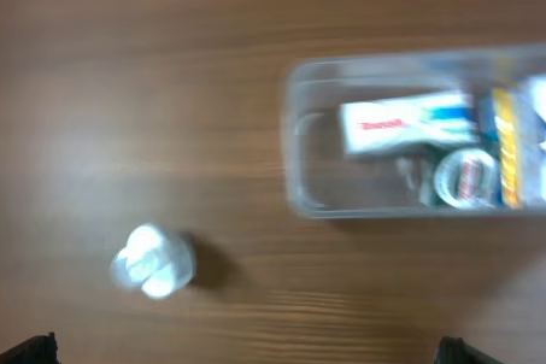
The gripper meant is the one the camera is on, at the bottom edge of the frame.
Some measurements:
how much left or right till im lined up with the container at x=341, y=187
Give it in centimetres.
9.8 centimeters to the right

Would the container at x=341, y=187 remain out ahead of the end effector after it moves 63 centimeters forward?
No

